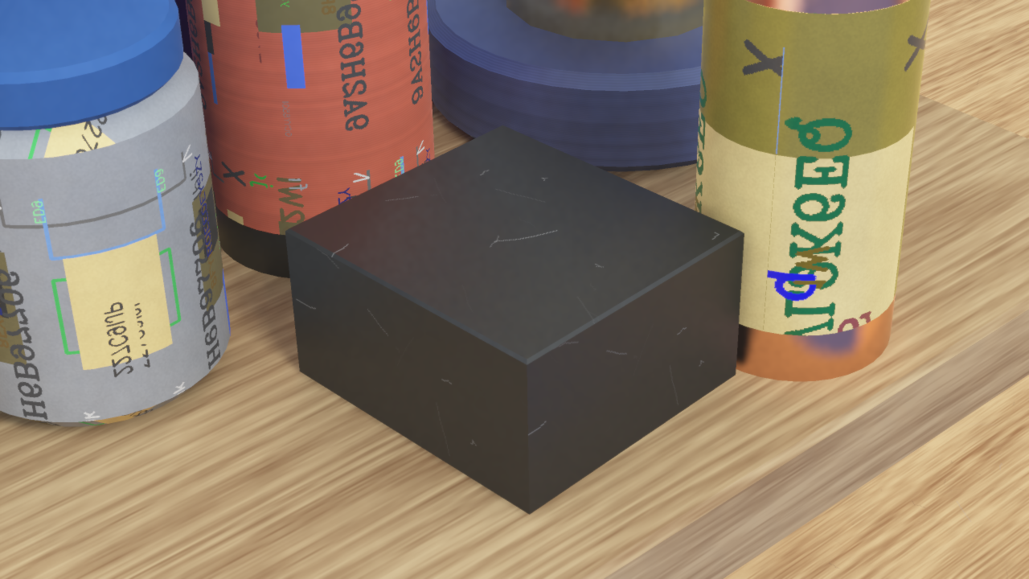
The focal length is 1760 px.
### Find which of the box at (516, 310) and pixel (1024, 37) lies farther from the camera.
pixel (1024, 37)

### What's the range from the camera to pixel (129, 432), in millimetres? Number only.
459

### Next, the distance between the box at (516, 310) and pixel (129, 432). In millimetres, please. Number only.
113

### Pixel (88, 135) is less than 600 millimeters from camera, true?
yes

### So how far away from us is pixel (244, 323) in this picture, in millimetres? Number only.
501

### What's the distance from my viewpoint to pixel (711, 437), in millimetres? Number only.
452

